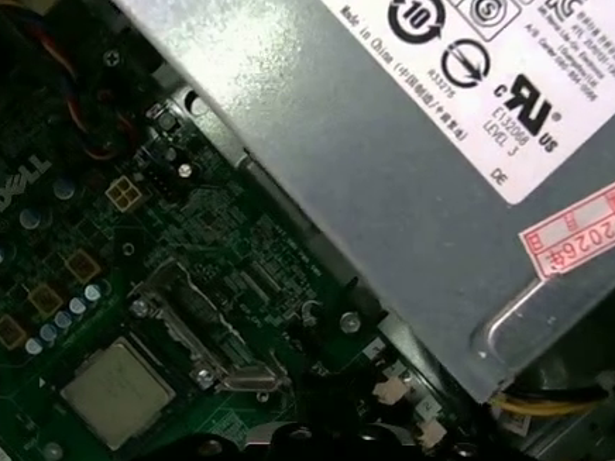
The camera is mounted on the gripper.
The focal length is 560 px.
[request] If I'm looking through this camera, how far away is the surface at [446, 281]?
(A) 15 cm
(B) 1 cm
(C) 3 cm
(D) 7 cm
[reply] D
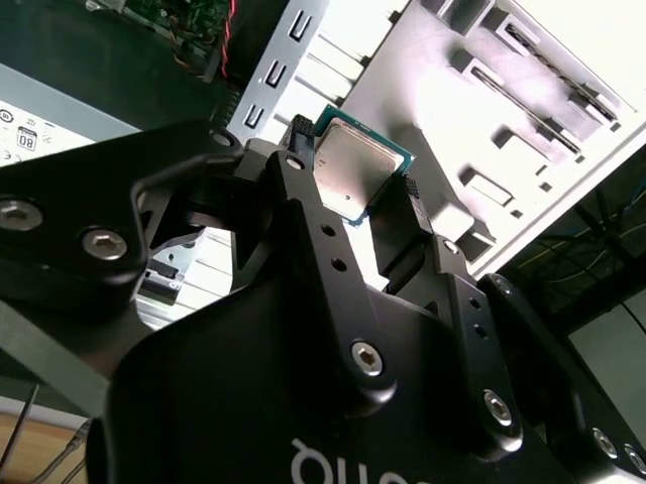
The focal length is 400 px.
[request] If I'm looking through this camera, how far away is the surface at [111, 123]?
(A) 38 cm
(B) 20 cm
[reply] B
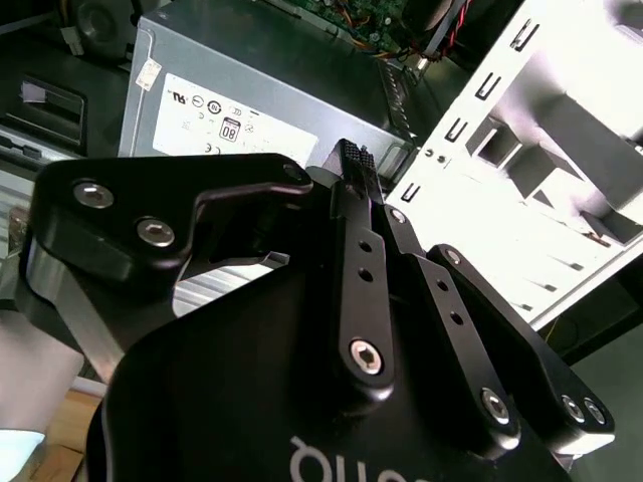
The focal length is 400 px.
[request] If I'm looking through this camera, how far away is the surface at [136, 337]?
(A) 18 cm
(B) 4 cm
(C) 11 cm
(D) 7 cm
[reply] D
